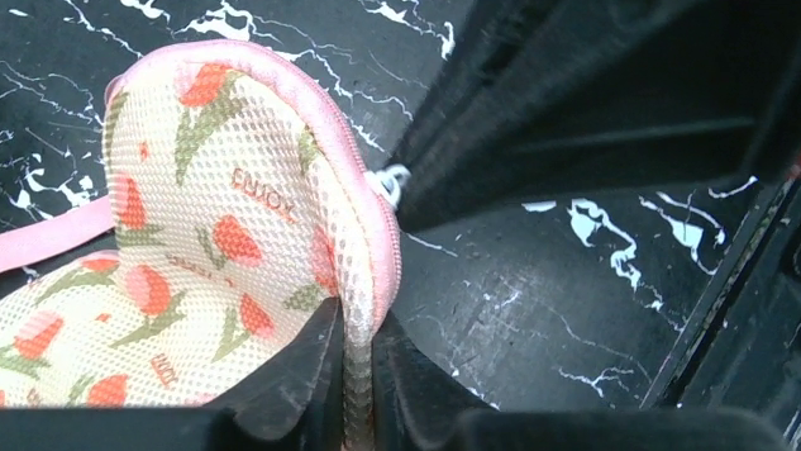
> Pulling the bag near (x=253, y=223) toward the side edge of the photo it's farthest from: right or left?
right
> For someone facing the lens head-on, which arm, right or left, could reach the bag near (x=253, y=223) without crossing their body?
right
